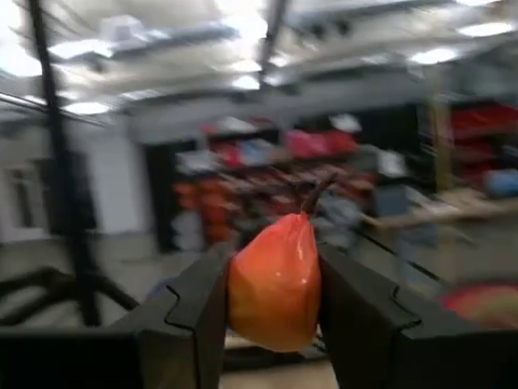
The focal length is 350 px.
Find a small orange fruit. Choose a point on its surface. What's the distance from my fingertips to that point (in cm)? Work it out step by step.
Where the fingertips would meet: at (267, 255), depth ~ 10.9 cm
Small orange fruit: at (275, 283), depth ~ 9.0 cm
Forward = object depth - fingertip depth = 9.0 - 10.9 = -1.9 cm
Right of the fingertips ~ 0.0 cm
Down from the fingertips ~ 0.4 cm
Distance = sqrt(forward**2 + right**2 + down**2) = sqrt((-1.9)**2 + 0.0**2 + 0.4**2) = 1.9 cm
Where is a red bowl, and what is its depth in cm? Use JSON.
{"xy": [507, 306], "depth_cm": 33.6}
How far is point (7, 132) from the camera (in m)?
4.647
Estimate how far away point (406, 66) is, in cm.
476.8
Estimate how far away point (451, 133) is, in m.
4.613
